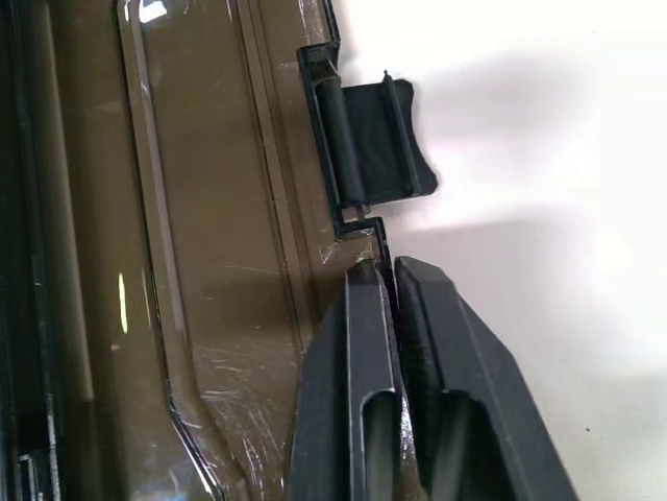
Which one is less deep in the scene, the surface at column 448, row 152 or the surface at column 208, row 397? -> The nearer to the camera, of the surface at column 448, row 152 and the surface at column 208, row 397, is the surface at column 208, row 397.
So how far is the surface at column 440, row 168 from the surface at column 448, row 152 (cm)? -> The direct distance between the surface at column 440, row 168 and the surface at column 448, row 152 works out to 0.5 cm.
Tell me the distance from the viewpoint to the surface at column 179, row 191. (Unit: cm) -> The distance from the camera to the surface at column 179, row 191 is 10.6 cm.
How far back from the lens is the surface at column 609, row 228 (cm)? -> Looking through the camera, the surface at column 609, row 228 is about 11.1 cm away.
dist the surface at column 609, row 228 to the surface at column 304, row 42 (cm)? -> The distance of the surface at column 609, row 228 from the surface at column 304, row 42 is about 9.8 cm.
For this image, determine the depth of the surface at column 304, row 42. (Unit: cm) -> The depth of the surface at column 304, row 42 is 11.2 cm.
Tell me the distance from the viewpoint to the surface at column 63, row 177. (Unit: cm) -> The picture puts the surface at column 63, row 177 at a depth of 10.4 cm.
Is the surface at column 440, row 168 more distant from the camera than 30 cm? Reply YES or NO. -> NO
